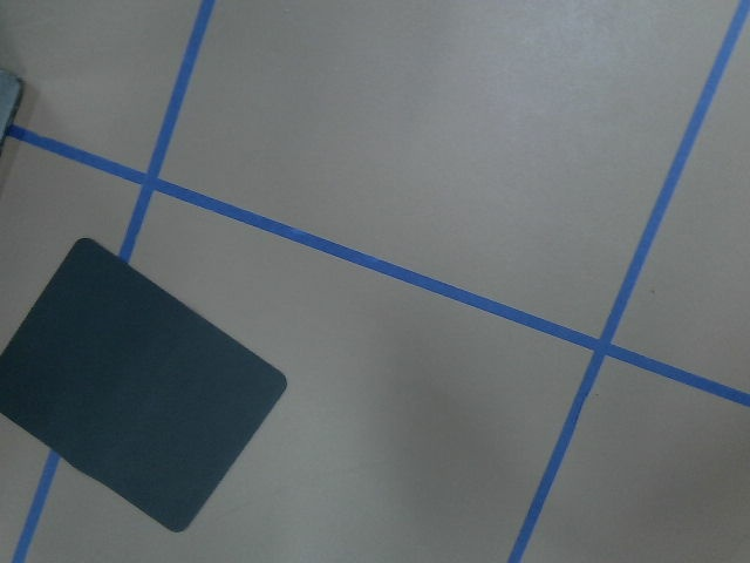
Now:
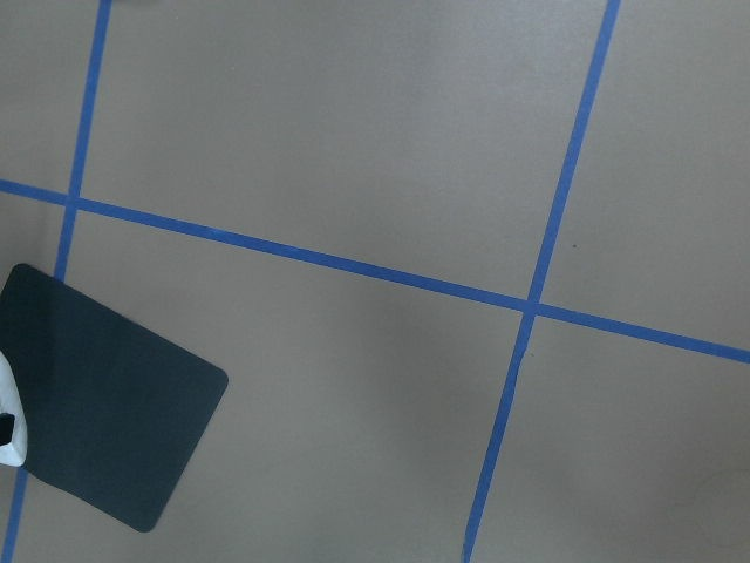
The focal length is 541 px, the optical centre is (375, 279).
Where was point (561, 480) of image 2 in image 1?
[609, 523]
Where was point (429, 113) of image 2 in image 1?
[527, 141]
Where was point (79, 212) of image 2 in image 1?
[155, 194]
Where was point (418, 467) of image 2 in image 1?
[469, 495]
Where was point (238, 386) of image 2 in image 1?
[294, 391]
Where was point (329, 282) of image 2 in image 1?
[404, 297]
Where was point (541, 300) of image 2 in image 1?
[613, 341]
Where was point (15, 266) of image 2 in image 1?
[79, 240]
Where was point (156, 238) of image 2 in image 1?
[232, 230]
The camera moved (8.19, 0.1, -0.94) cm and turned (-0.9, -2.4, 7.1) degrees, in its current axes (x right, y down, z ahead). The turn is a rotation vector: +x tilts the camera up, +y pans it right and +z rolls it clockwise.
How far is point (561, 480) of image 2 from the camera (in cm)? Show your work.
In image 1: (609, 523)
Lens distortion: small
Without the rotation = (609, 523) rotated by (0.9, 2.4, -7.1) degrees = (663, 485)
Parallax in x = 663 - 561 = 102 px
Pixels from centre = 663 - 375 = 288 px
Depth = (focal length · move right - pixels from centre · move ahead) / parallax = (541 · 8.19 - 288 · (-0.94)) / 102 = (4430.79 - (-270.72)) / 102 = 4701.51 / 102 = 46.1 cm
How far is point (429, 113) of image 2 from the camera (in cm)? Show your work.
In image 1: (527, 141)
Lens distortion: small
Without the rotation = (527, 141) rotated by (0.9, 2.4, -7.1) degrees = (533, 111)
Parallax in x = 533 - 429 = 104 px
Pixels from centre = 533 - 375 = 158 px
Depth = (focal length · move right - pixels from centre · move ahead) / parallax = (541 · 8.19 - 158 · (-0.94)) / 104 = (4430.79 - (-148.52)) / 104 = 4579.31 / 104 = 44.0 cm
